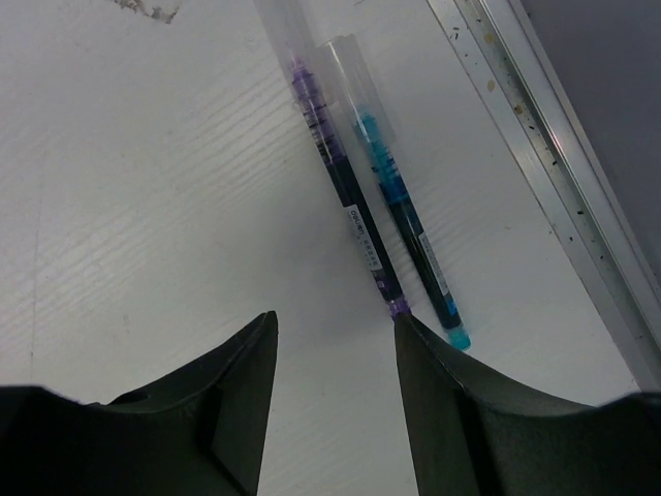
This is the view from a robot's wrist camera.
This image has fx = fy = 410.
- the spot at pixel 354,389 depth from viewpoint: 197 mm.
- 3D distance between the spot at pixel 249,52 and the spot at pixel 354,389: 155 mm.
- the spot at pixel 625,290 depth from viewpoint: 207 mm.
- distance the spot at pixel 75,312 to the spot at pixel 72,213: 45 mm.
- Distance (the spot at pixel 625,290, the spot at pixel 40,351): 287 mm.
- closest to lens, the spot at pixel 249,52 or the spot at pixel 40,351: The spot at pixel 249,52.
